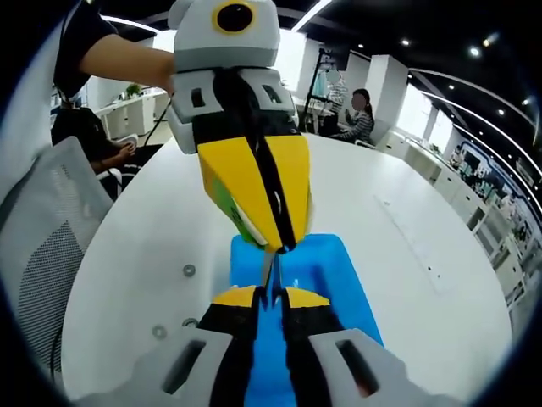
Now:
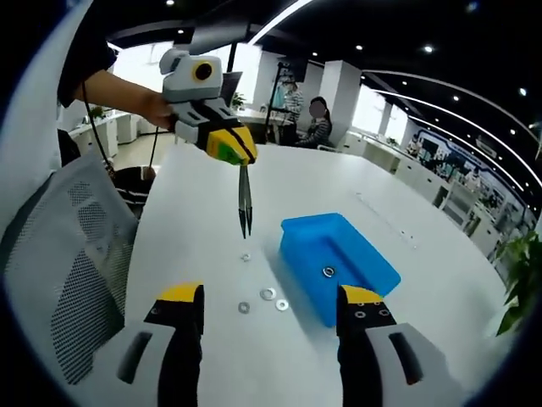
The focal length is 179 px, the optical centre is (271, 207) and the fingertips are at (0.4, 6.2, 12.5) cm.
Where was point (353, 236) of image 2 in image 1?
[346, 268]
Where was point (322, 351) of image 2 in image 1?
out of view
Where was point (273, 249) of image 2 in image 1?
[227, 267]
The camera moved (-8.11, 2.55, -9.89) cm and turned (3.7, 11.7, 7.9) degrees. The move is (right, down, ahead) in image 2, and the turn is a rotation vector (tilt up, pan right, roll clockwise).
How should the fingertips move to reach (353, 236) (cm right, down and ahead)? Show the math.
Same point in image 1: (346, 268)
Lens distortion: small
With the camera's turn undone = (346, 268) rotated by (-3.7, -11.7, -7.9) degrees = (315, 269)
Shift in x = 315 - 353 = -38 px
Pixels from centre = 315 - 271 = 44 px
Depth = (focal length · move right - pixels from centre · move ahead) / shift = (179 · (-8.11) - 44 · (-9.89)) / (-38) = (-1451.69 - (-435.16)) / (-38) = -1016.53 / (-38) = 26.8 cm
Right of the camera ≈ 13.3 cm
Down from the camera ≈ 4.7 cm
Offset = (right, down, depth) - fingertips = (13.3, 4.7, 26.8) - (0.4, 6.2, 12.5) = (12.9, -1.5, 14.3) cm
Between the fingers? no
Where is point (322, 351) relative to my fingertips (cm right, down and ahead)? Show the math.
Same point in image 1: out of view, so can't triangulate
Estimated depth ≈ 14.9 cm
Right of the camera ≈ 5.7 cm
Down from the camera ≈ 16.4 cm
Offset = (right, down, depth) - fingertips = (5.7, 16.4, 14.9) - (0.4, 6.2, 12.5) = (5.3, 10.2, 2.4) cm
Between the fingers? no
